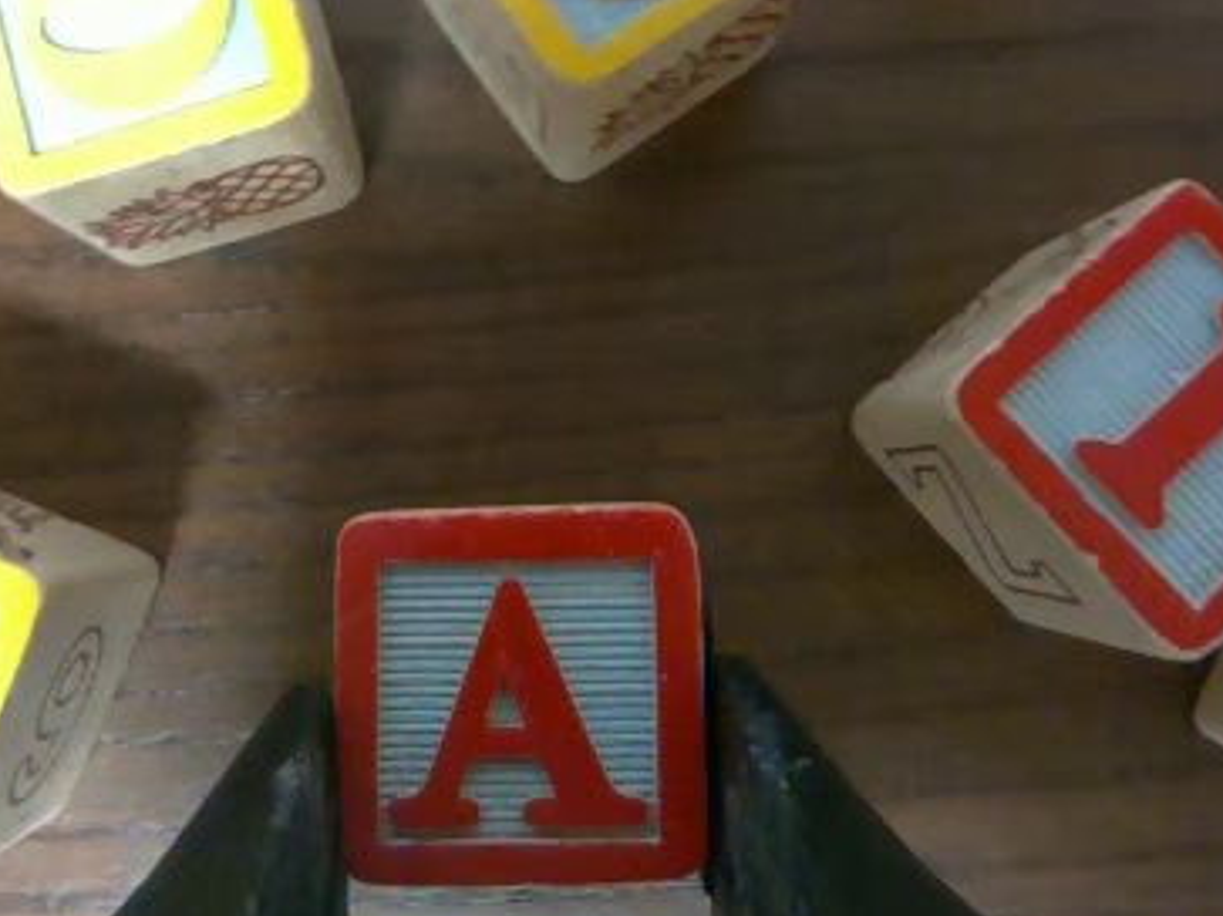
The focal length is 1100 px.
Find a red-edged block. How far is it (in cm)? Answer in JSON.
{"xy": [517, 611], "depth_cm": 8.9}
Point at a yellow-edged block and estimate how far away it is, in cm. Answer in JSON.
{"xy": [143, 28], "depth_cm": 9.6}
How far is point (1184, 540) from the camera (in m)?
0.088
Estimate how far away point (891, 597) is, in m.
0.117
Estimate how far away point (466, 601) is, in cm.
8.9
